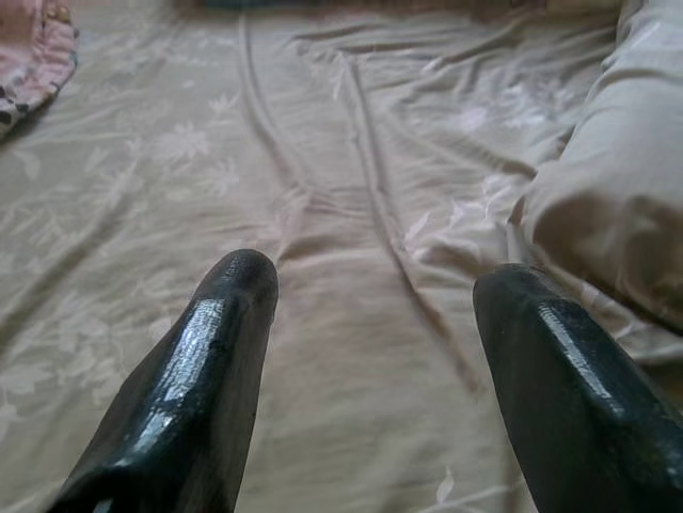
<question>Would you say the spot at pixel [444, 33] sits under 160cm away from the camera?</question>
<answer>yes</answer>
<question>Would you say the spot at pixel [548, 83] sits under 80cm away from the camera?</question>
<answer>yes</answer>
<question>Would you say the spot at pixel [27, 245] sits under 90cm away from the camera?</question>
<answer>yes</answer>
